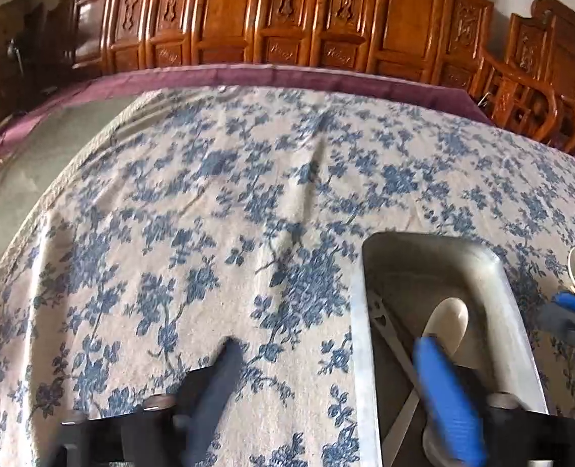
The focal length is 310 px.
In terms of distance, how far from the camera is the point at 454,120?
1.790ft

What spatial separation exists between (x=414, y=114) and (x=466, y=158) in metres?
0.157

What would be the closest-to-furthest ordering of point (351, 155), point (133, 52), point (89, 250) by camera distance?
point (89, 250), point (351, 155), point (133, 52)

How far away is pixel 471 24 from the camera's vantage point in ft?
2.913

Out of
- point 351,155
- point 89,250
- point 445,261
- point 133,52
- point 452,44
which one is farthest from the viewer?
point 133,52

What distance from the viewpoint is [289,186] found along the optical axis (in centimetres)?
35.5

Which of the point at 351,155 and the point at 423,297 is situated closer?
the point at 423,297

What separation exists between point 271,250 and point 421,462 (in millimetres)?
216

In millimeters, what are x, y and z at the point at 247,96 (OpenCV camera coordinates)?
(-81, -256, 546)

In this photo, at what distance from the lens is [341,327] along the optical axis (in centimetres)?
23.3

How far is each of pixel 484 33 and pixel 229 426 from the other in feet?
4.772

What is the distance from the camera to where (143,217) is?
0.315 m

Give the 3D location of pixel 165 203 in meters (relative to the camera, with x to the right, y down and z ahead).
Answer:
(-0.138, -0.035, 0.332)

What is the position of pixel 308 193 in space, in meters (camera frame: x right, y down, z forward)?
(0.023, -0.045, 0.347)

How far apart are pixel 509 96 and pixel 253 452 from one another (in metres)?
1.144

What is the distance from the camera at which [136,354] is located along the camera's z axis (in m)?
0.211

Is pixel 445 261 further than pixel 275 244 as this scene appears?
No

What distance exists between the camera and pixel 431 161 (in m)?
0.414

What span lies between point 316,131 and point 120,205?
11.36 inches

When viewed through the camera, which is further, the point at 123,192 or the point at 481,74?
the point at 481,74

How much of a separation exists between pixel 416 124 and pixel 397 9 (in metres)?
0.817

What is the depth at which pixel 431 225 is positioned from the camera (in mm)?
318

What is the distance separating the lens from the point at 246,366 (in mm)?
210
